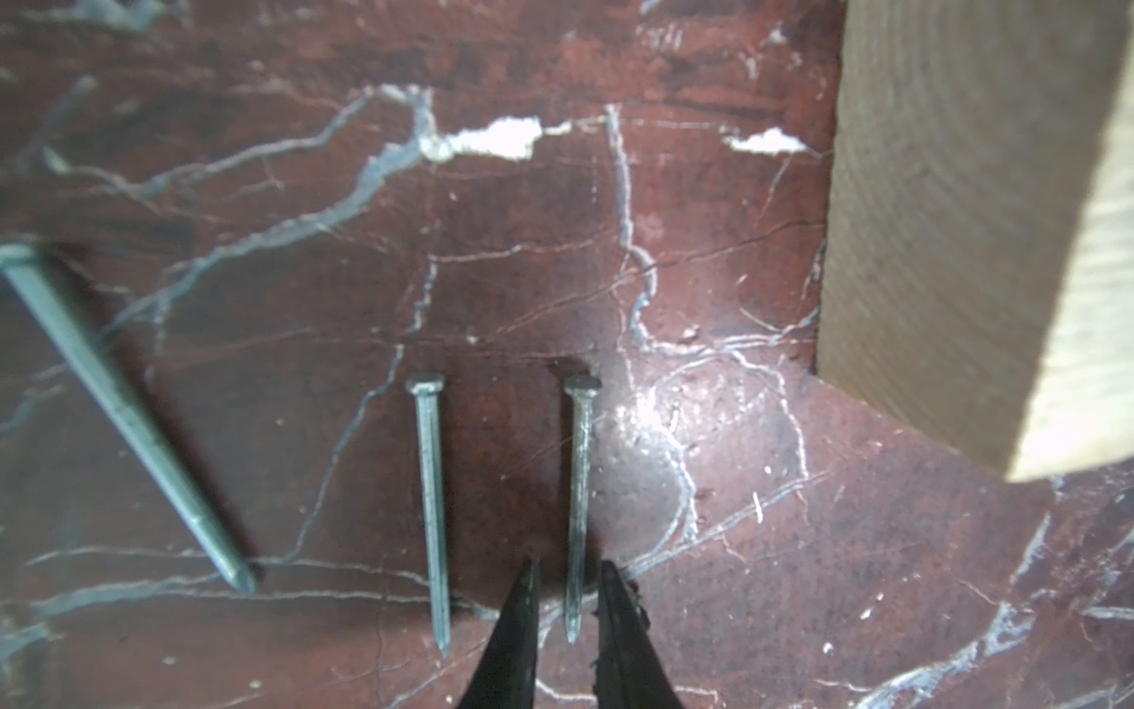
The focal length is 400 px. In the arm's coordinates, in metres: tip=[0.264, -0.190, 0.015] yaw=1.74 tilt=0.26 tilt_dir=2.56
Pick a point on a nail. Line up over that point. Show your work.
Nail: at (579, 479)
Spot straight below the gripper: (566, 577)
Error right in the image ≈ 0.003 m
Error up in the image ≈ 0.025 m
Image right, in the arm's axes = (cos(yaw), sin(yaw)) = (cos(1.74), sin(1.74)) = (-0.168, 0.986)
Image up, in the arm's axes = (-sin(yaw), cos(yaw)) = (-0.986, -0.168)
Move = error right × image right + error up × image up = 0.003 × (-0.168, 0.986) + 0.025 × (-0.986, -0.168) = (-0.025, -0.001) m
New position = tip + move = (0.264, -0.190) + (-0.025, -0.001) = (0.239, -0.191) m
Distance to move = √((-0.025)² + (-0.001)²) = 0.025 m
Lined up before the move (within 0.02 m)? 0.025 ≥ 0.02, so no
